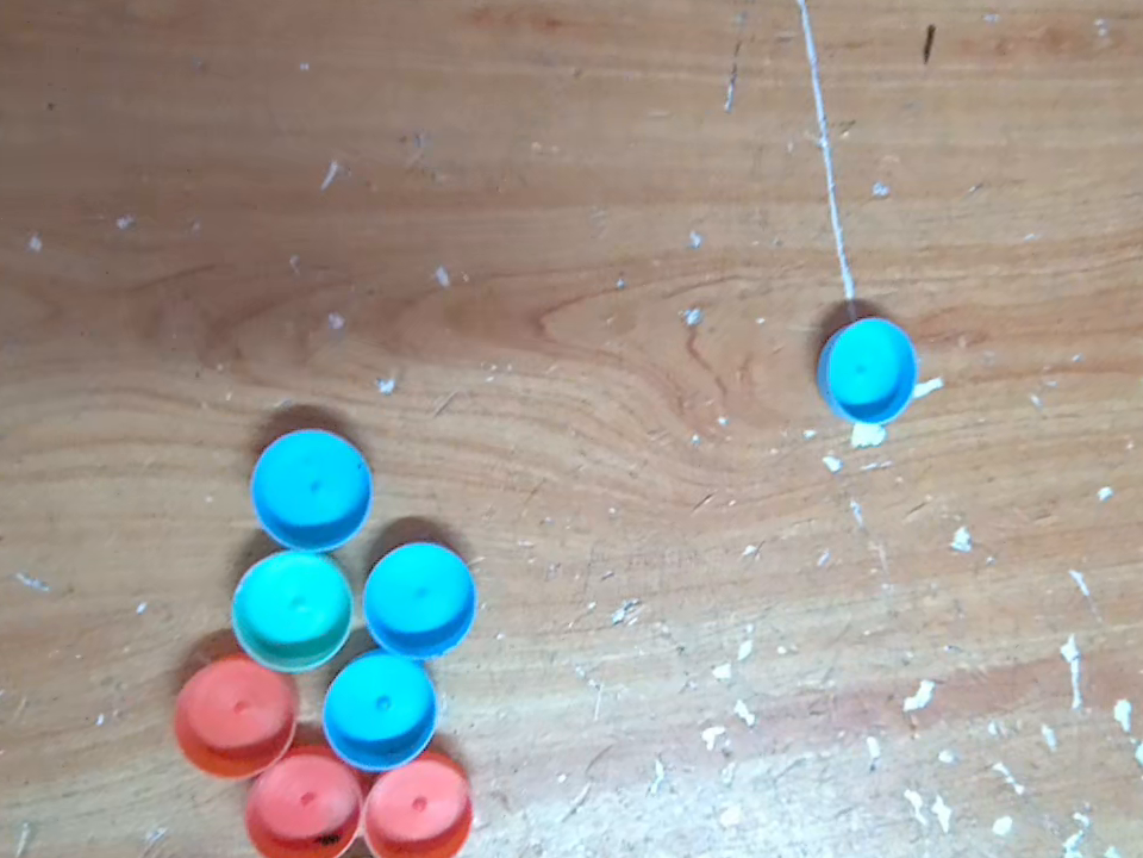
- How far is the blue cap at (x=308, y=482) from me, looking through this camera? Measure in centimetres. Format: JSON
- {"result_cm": 19.1}
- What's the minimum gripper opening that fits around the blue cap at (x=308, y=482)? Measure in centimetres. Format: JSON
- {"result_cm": 2.7}
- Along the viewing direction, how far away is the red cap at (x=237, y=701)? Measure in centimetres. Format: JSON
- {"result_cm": 19.1}
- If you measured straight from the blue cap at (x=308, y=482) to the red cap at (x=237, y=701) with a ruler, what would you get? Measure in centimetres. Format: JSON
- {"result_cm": 5.2}
